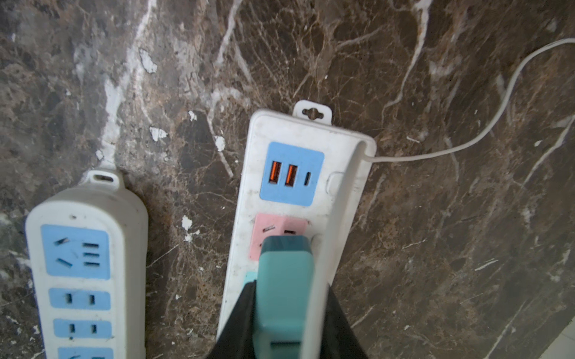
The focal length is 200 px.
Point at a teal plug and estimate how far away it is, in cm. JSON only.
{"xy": [286, 258], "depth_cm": 9.4}
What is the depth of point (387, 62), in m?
0.137
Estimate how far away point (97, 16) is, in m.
0.110
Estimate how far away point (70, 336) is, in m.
0.135
